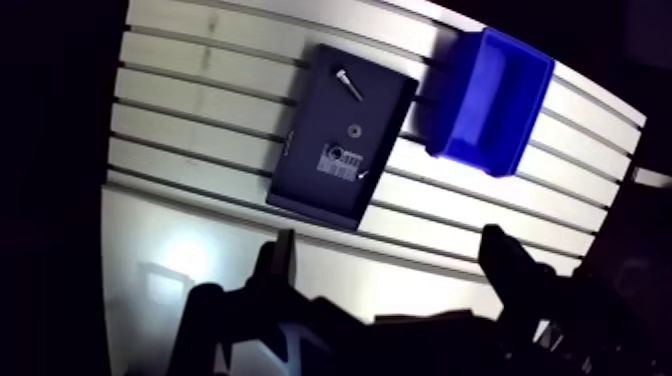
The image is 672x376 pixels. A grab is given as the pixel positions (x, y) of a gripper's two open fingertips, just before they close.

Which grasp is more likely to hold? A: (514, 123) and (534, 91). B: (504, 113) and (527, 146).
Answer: B

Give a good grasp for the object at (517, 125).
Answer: [[447, 57], [482, 72]]

